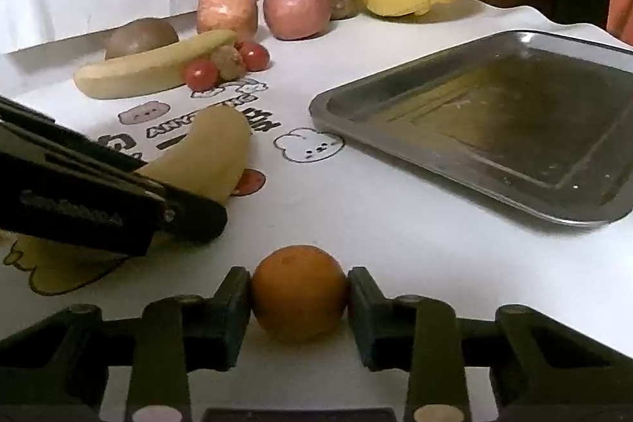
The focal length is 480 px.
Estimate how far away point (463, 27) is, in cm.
49.3
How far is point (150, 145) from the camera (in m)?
0.292
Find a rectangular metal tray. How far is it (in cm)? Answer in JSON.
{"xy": [555, 125], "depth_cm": 28.2}
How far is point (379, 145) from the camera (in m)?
0.253
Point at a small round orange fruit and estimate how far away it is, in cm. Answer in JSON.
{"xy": [298, 288], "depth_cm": 13.2}
